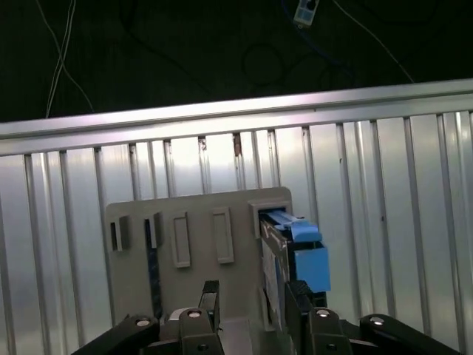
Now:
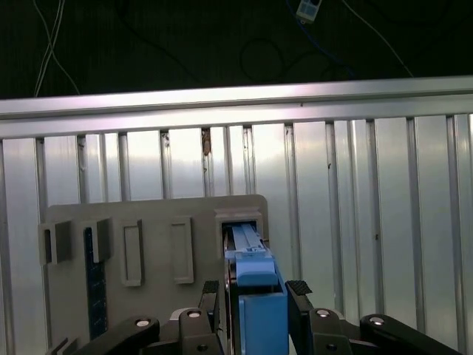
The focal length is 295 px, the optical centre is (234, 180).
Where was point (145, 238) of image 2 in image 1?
[191, 227]
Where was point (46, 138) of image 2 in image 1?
[103, 147]
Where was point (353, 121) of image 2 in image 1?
[359, 122]
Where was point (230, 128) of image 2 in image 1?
[257, 132]
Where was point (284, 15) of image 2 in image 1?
[282, 21]
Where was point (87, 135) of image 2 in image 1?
[137, 143]
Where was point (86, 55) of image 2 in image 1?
[96, 67]
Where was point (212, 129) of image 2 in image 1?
[241, 133]
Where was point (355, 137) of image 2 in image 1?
[361, 136]
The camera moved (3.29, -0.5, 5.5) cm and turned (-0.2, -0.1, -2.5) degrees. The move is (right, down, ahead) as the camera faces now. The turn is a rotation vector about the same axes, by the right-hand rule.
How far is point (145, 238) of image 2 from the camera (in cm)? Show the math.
Match in image 1: (191, 227)
Lens distortion: small
Corrected for the turn = (191, 227) rotated by (0.2, 0.1, 2.5) degrees = (190, 224)
Disparity in x = 190 − 145 = 45 px
Pixels from centre = 190 − 234 = -44 px
Depth = (focal length × move right − pixels from centre × move ahead) / disparity = (295 × 3.29 − (-44) × 5.5) / 45 = (970.55 − (-242)) / 45 = 1212.55 / 45 = 26.9 cm
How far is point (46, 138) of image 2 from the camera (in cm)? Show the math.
Match in image 1: (103, 147)
Lens distortion: small
Corrected for the turn = (103, 147) rotated by (0.2, 0.1, 2.5) degrees = (105, 140)
Disparity in x = 105 − 46 = 59 px
Pixels from centre = 105 − 234 = -129 px
Depth = (focal length × move right − pixels from centre × move ahead) / disparity = (295 × 3.29 − (-129) × 5.5) / 59 = (970.55 − (-709.5)) / 59 = 1680.05 / 59 = 28.5 cm
